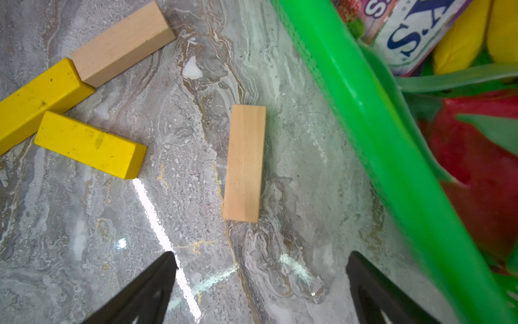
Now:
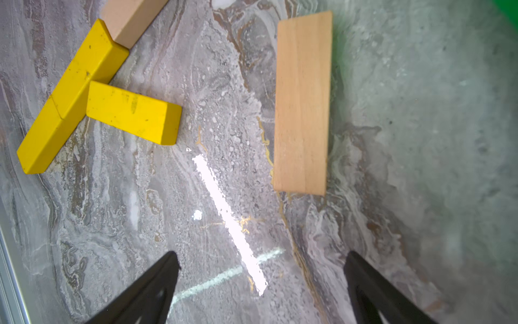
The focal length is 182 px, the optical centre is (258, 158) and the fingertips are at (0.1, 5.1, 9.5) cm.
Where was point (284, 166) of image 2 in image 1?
[231, 202]
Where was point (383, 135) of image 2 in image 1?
[294, 183]
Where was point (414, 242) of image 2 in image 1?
[310, 251]
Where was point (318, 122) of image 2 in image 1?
[255, 173]
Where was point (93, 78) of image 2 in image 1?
[49, 109]
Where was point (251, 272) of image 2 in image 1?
[200, 287]
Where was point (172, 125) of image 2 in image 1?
[137, 162]
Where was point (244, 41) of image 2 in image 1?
[207, 106]
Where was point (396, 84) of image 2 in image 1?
[301, 153]
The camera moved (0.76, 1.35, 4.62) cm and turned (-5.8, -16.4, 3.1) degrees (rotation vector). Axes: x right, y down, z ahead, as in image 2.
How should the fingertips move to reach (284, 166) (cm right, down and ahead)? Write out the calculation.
Same point in image 1: (231, 202)
Lens distortion: small, but non-square pixels can throw off triangulation
Depth ≈ 10.3 cm
Right of the camera = (x − centre x) × depth / focal length = (284 − 258) × 10.3 / 182 = 1.5 cm
Down from the camera = (y − centre y) × depth / focal length = (166 − 158) × 10.3 / 182 = 0.5 cm
Offset = (right, down, depth) − fingertips = (1.5, 0.5, 10.3) − (0.1, 5.1, 9.5) = (1.4, -4.6, 0.8) cm
Between the fingers? no
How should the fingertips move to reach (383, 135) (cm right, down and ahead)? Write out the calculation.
Same point in image 1: (294, 183)
Lens distortion: small
Without the rotation = (294, 183) rotated by (5.8, 16.4, -3.1) degrees = (353, 162)
Parallax in x = 353 − 383 = -30 px
Pixels from centre = 353 − 258 = 95 px
Depth = (focal length × move right − pixels from centre × move ahead) / parallax = (182 × 0.76 − 95 × 4.62) / (-30) = (138.32 − 438.9) / (-30) = -300.58 / (-30) = 10.0 cm
Right of the camera = (x − centre x) × depth / focal length = (383 − 258) × 10.0 / 182 = 6.9 cm
Down from the camera = (y − centre y) × depth / focal length = (135 − 158) × 10.0 / 182 = -1.3 cm
Offset = (right, down, depth) − fingertips = (6.9, -1.3, 10.0) − (0.1, 5.1, 9.5) = (6.8, -6.4, 0.5) cm
Between the fingers? no
